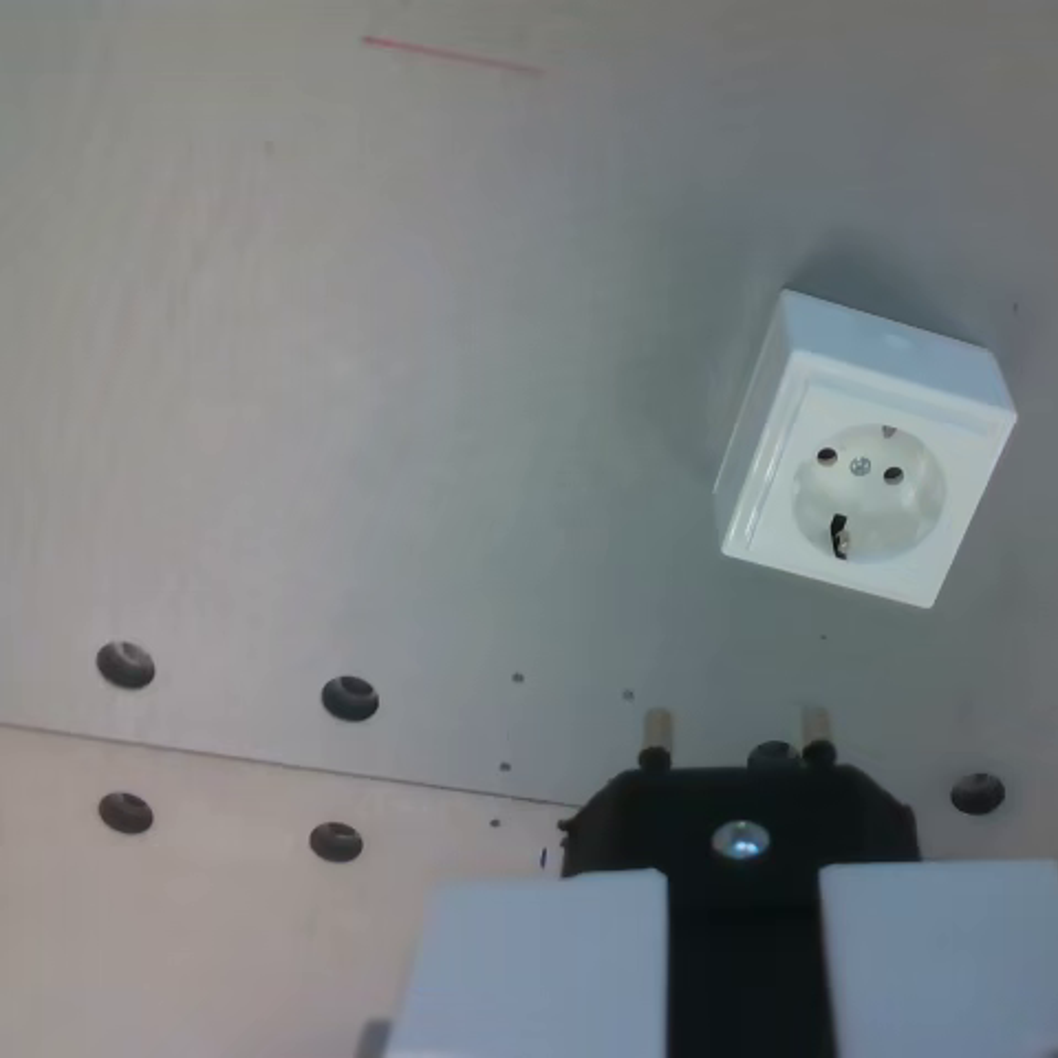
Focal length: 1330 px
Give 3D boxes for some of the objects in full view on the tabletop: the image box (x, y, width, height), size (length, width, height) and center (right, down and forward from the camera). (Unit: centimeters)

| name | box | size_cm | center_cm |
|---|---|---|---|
| white power socket | [714, 291, 302, 315] | [6.2, 6.2, 5.3] | [8.7, -2.4, 35.4] |

